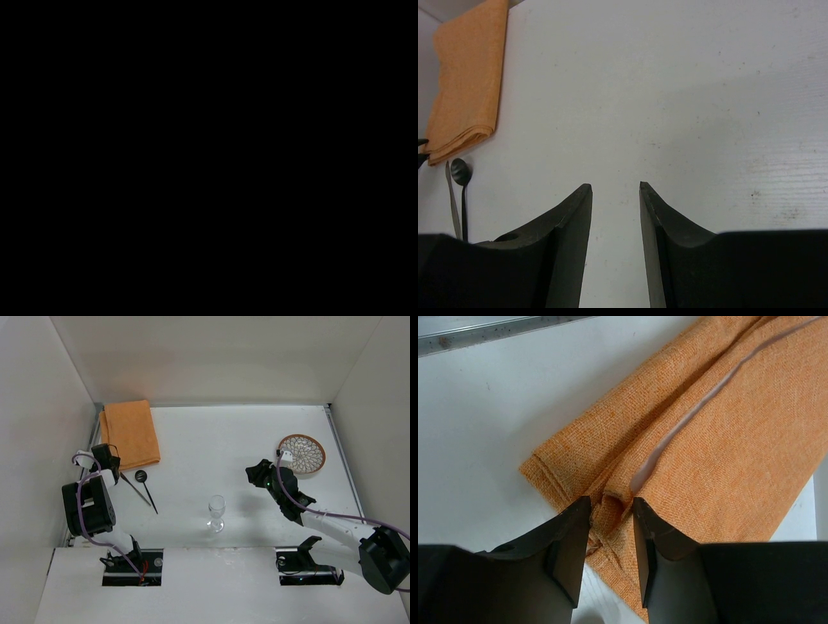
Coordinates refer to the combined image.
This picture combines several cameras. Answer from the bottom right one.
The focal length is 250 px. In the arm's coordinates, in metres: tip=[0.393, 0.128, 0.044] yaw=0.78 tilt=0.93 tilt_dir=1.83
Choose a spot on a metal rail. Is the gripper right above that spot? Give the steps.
Metal rail: at (482, 332)
Spot straight below the gripper: (615, 500)
Error right in the picture ≈ -0.061 m
Error up in the picture ≈ 0.093 m
Picture right, in the arm's axes = (cos(yaw), sin(yaw)) = (cos(0.78), sin(0.78)) = (0.711, 0.703)
Picture up, in the arm's axes = (-sin(yaw), cos(yaw)) = (-0.703, 0.711)
Move = error right × picture right + error up × picture up = -0.061 × (0.711, 0.703) + 0.093 × (-0.703, 0.711) = (-0.109, 0.023) m
Target = tip + move = (0.393, 0.128) + (-0.109, 0.023) = (0.284, 0.151) m
Distance to move = √((-0.109)² + 0.023²) = 0.111 m
Lined up (within 0.02 m)? 0.111 ≥ 0.02, so no
